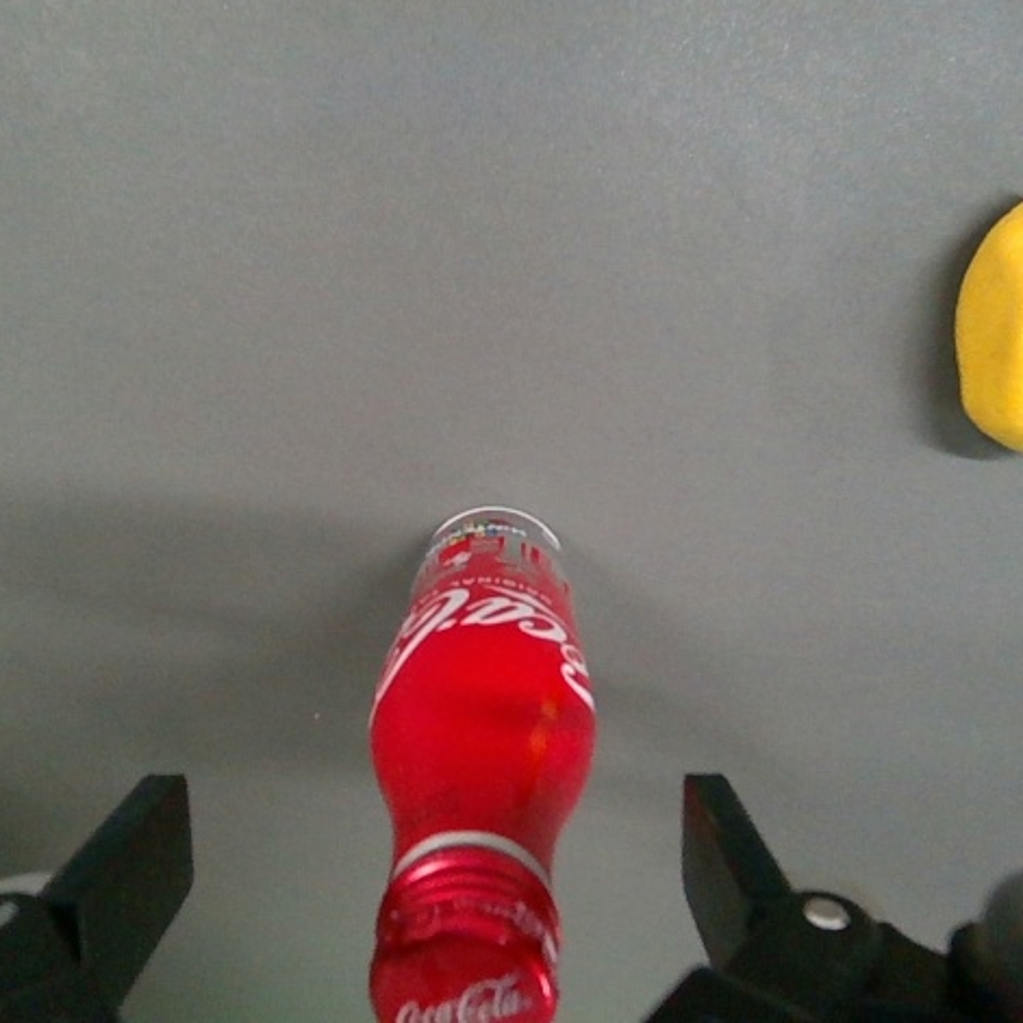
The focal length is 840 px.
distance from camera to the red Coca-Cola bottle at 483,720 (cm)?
About 16.3cm from the camera.

